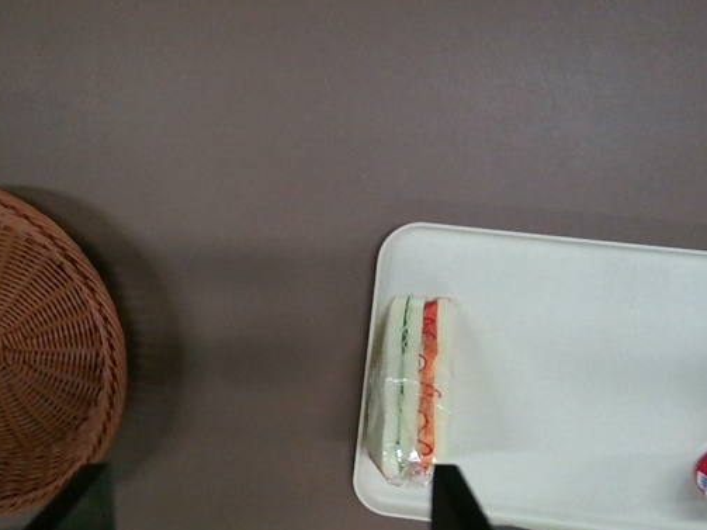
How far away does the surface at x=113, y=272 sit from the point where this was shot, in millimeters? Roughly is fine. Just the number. 470
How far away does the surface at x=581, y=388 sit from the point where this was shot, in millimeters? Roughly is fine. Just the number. 463
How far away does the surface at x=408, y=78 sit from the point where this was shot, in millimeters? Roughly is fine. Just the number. 433
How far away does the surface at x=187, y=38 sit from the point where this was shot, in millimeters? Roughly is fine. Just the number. 436
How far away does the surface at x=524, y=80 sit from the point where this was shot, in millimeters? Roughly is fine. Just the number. 428
